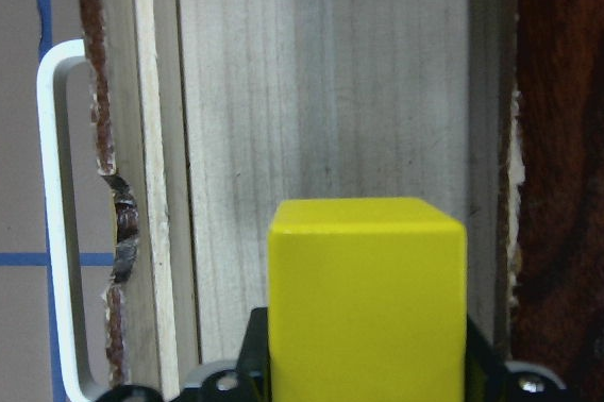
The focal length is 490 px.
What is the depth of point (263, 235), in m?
0.25
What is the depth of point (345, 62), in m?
0.25
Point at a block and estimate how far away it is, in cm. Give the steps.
Position in the image: (368, 271)
Edges: (269, 308), (465, 308)
Apparent size = 465 - 269 = 196 px
Real size ≈ 5.0 cm
Depth = focal length * real size / apparent size = 490 * 5.0 / 196 = 12.5 cm
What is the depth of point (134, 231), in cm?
20.2
